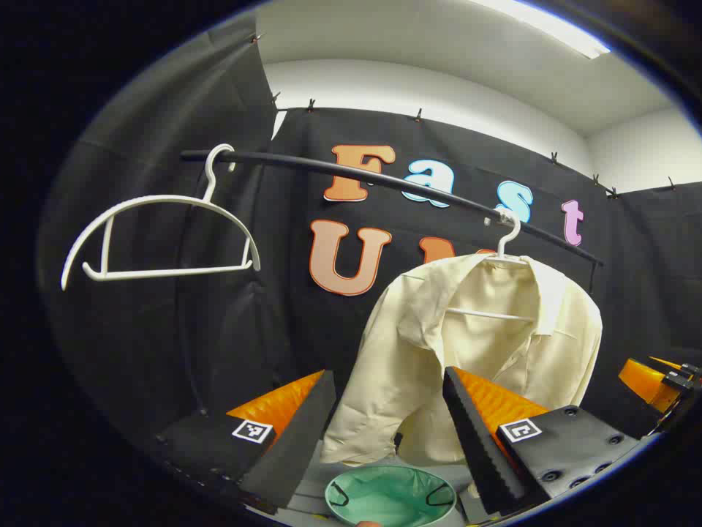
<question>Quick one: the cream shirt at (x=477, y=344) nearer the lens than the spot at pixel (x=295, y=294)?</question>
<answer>Yes.</answer>
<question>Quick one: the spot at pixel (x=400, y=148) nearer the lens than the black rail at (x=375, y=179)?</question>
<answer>No.</answer>
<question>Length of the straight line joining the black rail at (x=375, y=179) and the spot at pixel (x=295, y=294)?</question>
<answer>79.9 cm.</answer>
